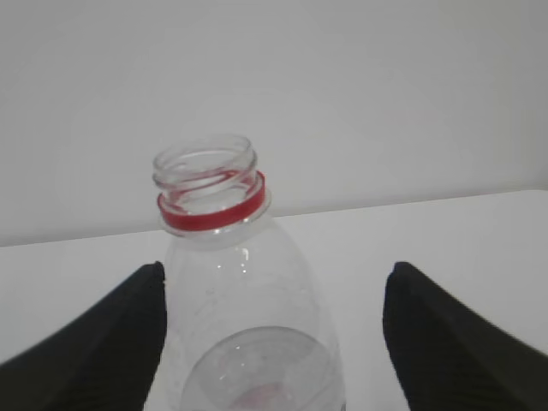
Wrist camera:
the spot at pixel (443, 14) distance to camera ... 40.8 cm
sensor-to-spot at pixel (508, 255) distance ... 38.5 cm
Distance (the spot at pixel (508, 255), the spot at pixel (506, 42)) ... 21.1 cm
the spot at pixel (462, 52) ↔ the spot at pixel (443, 14) distance ... 4.4 cm
the spot at pixel (52, 215) vs the spot at pixel (462, 52) farther ... The spot at pixel (52, 215)
farther one between the spot at pixel (490, 189) and the spot at pixel (338, 15) ... The spot at pixel (490, 189)
